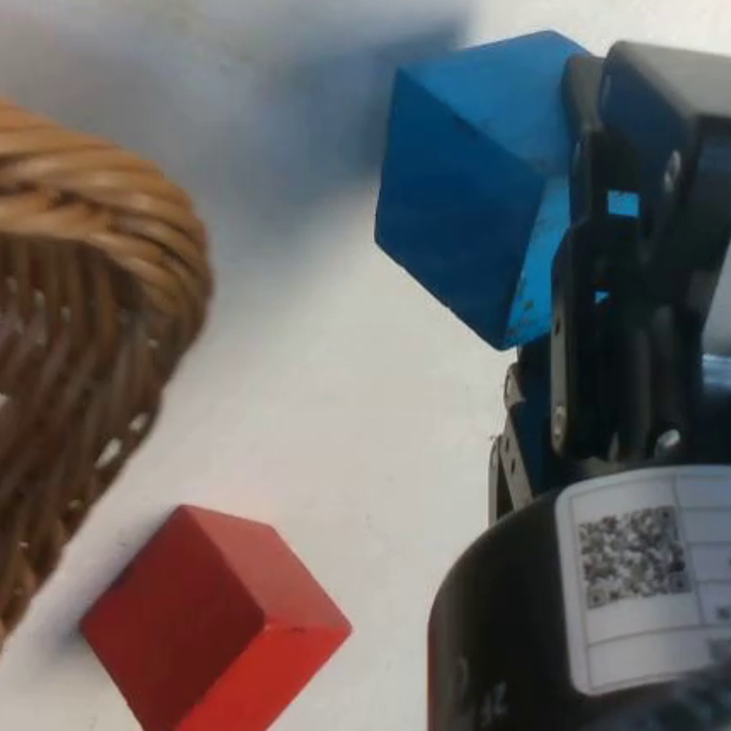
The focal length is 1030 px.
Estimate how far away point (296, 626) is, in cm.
30.0
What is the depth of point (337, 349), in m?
0.32
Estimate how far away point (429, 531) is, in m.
0.44
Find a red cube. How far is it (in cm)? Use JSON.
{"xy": [216, 616], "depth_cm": 29.4}
